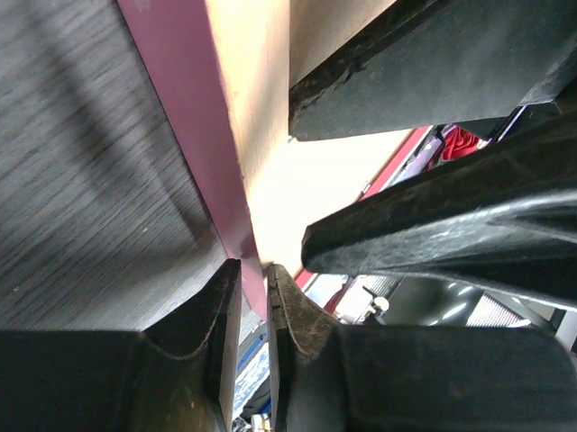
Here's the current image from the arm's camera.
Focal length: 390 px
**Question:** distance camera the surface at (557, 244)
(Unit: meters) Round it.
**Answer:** 0.08 m

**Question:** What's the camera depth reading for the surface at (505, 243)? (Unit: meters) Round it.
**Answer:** 0.08 m

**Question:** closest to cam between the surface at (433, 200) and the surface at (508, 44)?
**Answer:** the surface at (433, 200)

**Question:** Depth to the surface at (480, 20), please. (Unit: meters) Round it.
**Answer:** 0.08 m

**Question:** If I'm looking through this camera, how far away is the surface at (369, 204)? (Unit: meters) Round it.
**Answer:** 0.07 m

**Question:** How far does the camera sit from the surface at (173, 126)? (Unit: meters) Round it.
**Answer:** 0.08 m

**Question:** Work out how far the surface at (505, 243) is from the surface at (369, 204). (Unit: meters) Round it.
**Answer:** 0.03 m

